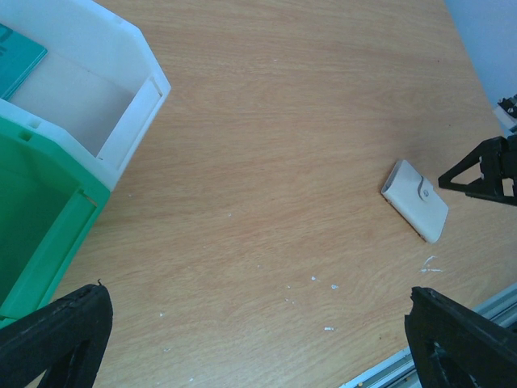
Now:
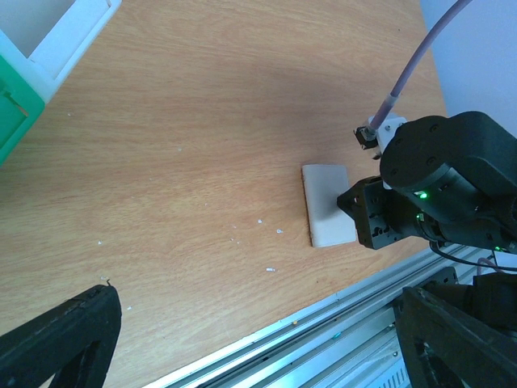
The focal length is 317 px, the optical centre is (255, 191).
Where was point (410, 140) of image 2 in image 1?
moved
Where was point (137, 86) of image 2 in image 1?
[188, 160]
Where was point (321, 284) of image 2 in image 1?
[384, 340]
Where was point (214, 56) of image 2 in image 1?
[255, 121]
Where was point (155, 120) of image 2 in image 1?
[205, 190]
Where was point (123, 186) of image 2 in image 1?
[179, 257]
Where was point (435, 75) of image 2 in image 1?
[485, 99]
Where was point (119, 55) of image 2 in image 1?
[171, 134]
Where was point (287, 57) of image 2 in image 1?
[325, 109]
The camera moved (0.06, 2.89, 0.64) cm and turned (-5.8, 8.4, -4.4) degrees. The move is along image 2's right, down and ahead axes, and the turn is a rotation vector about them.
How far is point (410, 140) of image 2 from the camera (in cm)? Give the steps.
In image 1: it moved, so can't triangulate
Estimated depth ≈ 22.0 cm
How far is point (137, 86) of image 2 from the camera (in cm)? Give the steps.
In image 1: (188, 160)
Lens distortion: small
Without the rotation = (188, 160) rotated by (5.8, -8.4, 4.4) degrees = (140, 118)
Disparity in y = 118 - 86 = 32 px
Pixels from centre = 118 - 191 = -73 px
Depth = (focal length · move down - pixels from centre · move ahead) / disparity = (317 · 2.89 - (-73) · 0.64) / 32 = (916.13 - (-46.72)) / 32 = 962.85 / 32 = 30.1 cm
